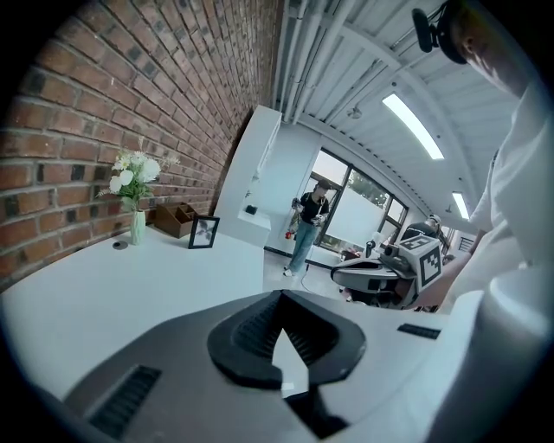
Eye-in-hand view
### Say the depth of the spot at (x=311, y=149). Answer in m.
About 2.404 m.

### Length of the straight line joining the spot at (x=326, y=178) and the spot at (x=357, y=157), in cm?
About 90.9 cm.

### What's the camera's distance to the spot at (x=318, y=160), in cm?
About 269.0 cm.

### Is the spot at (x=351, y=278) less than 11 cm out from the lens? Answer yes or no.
No.

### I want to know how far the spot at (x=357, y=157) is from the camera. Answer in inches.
About 99.5 in.

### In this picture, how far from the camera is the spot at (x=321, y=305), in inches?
About 3.0 in.

